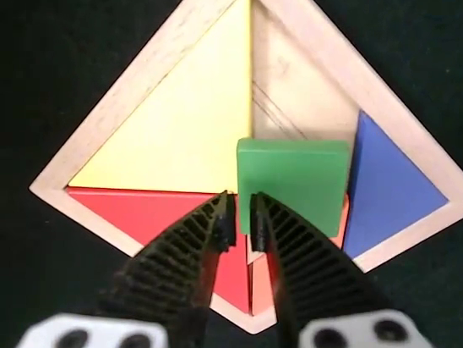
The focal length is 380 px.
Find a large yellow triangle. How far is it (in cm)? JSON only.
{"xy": [174, 144], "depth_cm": 13.3}
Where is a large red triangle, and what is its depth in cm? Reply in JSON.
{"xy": [140, 213], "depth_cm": 14.7}
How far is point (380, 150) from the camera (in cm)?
13.1
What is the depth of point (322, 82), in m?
0.124
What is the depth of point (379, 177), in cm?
13.7
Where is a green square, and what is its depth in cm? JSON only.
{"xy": [304, 174], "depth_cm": 12.3}
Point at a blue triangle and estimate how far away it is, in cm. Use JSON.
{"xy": [392, 195], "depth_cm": 14.1}
